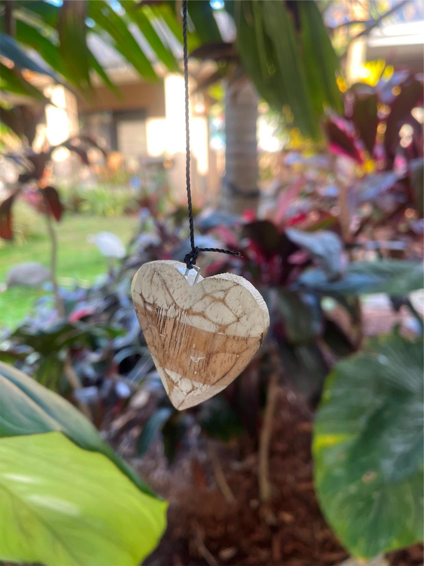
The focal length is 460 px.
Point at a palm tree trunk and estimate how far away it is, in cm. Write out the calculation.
Position in the image: (240, 145)
Edge pixels: (239, 213), (240, 68)
Apparent span = √((240 − 239)² + (213 − 68)²) = 145 px
Actual span ≈ 55.8 cm
Depth = focal length × actual span ÷ apparent span = 460 × 55.8 ÷ 145 = 177.0 cm
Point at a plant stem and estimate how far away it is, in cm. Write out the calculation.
Position in the image: (61, 309)
Edge pixels: (41, 192), (87, 418)
Apparent span = √((87 − 41)² + (418 − 192)²) = 231 px
Actual span ≈ 83.4 cm
Depth = focal length × actual span ÷ apparent span = 460 × 83.4 ÷ 231 = 166.1 cm
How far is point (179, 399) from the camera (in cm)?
78.4
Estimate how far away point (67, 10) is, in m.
1.150
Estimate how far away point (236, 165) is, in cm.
176.6
